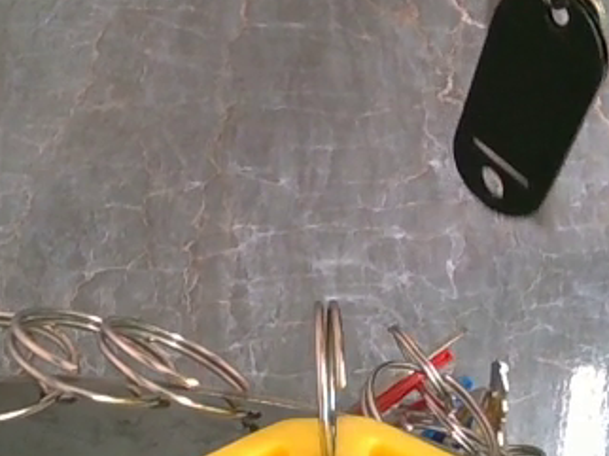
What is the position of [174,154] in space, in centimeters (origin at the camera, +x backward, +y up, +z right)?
(-27.3, 2.7, -4.7)

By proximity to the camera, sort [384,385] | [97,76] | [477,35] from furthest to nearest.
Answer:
[477,35] > [97,76] > [384,385]

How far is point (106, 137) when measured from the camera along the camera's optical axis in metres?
0.274

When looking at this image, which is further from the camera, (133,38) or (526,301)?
(133,38)

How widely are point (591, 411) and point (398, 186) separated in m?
0.101

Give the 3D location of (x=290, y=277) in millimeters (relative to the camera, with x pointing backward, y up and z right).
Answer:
(-254, -16, -5)

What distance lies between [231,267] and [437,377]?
0.256 ft

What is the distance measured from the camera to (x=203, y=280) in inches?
9.86

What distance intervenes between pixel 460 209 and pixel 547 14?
0.172 metres

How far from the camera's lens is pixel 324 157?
0.280 metres

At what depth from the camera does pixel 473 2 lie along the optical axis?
0.330 meters

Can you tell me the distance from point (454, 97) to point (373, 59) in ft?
0.122

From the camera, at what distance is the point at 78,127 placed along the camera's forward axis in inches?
10.79

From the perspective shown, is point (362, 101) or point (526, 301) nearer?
point (526, 301)

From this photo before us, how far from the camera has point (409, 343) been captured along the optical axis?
23.9cm

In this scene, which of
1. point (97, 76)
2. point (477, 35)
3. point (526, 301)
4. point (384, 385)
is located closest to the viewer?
point (384, 385)

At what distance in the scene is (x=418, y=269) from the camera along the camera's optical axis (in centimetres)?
26.1

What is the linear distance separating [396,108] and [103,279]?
0.428 feet

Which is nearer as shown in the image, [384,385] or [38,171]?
[384,385]

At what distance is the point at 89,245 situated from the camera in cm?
25.2

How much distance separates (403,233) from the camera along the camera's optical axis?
0.268m

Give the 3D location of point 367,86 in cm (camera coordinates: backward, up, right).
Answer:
(-30.0, 5.8, 2.6)

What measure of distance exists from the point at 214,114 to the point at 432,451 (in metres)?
0.218
